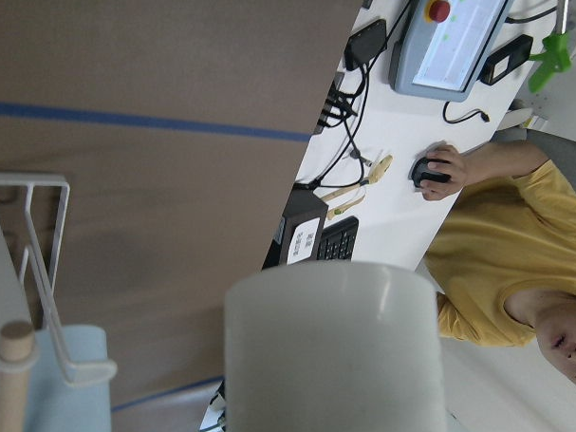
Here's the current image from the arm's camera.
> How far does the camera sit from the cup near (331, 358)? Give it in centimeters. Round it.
roughly 11 cm
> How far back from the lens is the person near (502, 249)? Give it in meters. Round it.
roughly 1.16 m
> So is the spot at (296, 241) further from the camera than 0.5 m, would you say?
yes
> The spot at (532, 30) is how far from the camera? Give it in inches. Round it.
roughly 33 in
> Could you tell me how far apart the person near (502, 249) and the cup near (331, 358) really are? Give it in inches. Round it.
roughly 47 in
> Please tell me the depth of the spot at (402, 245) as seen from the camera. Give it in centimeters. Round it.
roughly 106 cm
